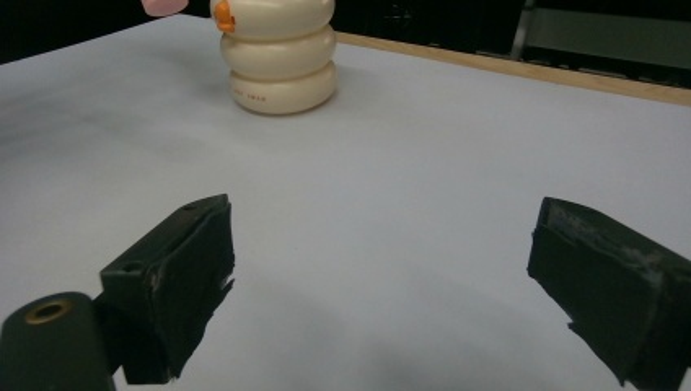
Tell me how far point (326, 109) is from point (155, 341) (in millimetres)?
285

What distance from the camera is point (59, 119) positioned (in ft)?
1.088

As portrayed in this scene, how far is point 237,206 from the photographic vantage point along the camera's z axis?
0.759 feet

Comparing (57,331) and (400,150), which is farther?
(400,150)

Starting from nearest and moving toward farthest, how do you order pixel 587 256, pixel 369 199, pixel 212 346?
pixel 587 256 < pixel 212 346 < pixel 369 199

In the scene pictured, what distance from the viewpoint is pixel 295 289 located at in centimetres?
18.2

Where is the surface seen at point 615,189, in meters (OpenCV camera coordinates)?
(0.177, -0.003, 0.230)

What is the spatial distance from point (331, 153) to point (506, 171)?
12.6 cm

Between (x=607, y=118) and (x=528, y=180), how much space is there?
12.6 cm

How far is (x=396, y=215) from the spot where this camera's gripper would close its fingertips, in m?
0.110

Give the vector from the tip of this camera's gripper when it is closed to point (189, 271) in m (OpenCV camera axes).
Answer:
(-0.040, 0.009, -0.042)

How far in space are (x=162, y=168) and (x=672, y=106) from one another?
43.0 centimetres

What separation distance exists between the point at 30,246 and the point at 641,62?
1802 millimetres

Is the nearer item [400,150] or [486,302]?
[486,302]

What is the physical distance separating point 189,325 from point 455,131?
26.4 cm

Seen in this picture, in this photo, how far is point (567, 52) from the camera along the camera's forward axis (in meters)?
1.446

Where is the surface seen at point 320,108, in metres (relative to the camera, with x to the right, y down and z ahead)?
(-0.023, -0.080, 0.330)

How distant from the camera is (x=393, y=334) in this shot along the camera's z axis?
161 mm

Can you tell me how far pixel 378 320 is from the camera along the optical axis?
0.167m

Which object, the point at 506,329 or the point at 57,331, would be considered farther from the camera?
the point at 506,329

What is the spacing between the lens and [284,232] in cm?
21.2

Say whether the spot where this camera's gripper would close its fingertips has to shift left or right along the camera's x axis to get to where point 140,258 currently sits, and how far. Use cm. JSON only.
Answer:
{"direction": "left", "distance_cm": 4.5}

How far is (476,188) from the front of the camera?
0.775 feet

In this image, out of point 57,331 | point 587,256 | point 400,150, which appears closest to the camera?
point 57,331

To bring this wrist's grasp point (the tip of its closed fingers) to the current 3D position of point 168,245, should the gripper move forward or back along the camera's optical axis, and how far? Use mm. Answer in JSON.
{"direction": "back", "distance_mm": 46}

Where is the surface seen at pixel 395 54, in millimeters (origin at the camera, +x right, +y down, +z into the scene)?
(61, -171, 432)

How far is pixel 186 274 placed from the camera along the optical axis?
6.9 cm
